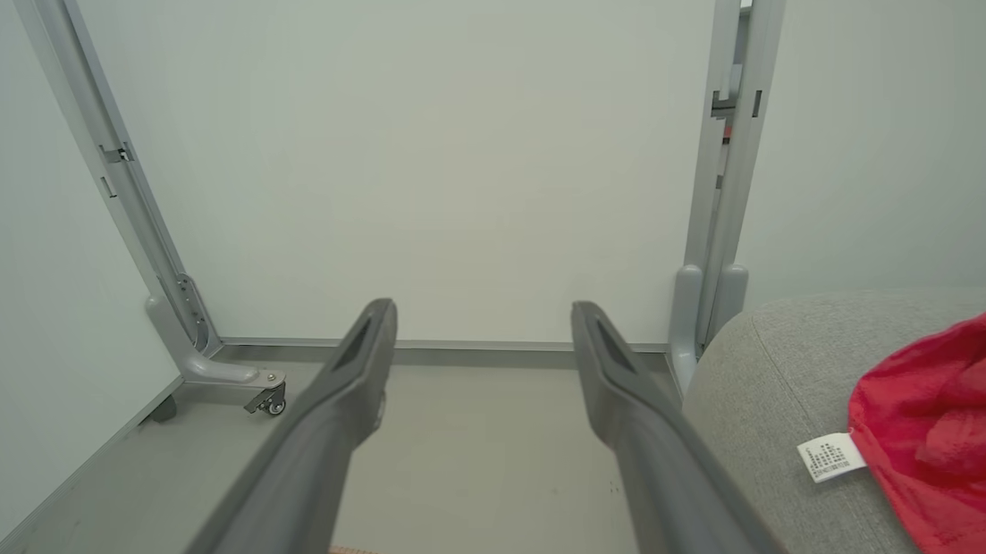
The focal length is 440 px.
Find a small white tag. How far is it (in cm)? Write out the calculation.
Position in the image: (831, 457)
Opposite edges: (806, 464), (855, 446)
Size in pixels = √((855 - 806)² + (464 - 446)²) = 52 px
Physical size ≈ 2.9 cm
Distance = focal length × physical size / size in pixels = 440 × 2.9 / 52 = 24.5 cm
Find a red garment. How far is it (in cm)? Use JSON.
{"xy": [947, 399], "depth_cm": 23.7}
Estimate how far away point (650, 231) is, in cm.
66.5
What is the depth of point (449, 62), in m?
0.600
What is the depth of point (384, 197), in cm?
70.8
